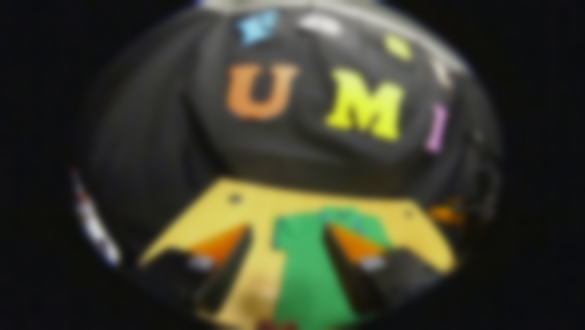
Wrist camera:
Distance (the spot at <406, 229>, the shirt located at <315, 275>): 0.44 metres
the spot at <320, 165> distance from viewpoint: 0.60 metres
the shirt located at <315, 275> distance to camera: 0.26 metres
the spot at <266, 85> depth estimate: 0.50 metres
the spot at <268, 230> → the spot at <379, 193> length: 0.58 metres
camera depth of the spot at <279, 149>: 0.58 metres
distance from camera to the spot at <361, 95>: 0.48 metres
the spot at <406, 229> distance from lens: 0.41 metres
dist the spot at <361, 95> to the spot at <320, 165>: 0.38 metres
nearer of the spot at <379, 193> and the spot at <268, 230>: The spot at <268, 230>
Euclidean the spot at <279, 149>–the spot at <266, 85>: 0.31 metres
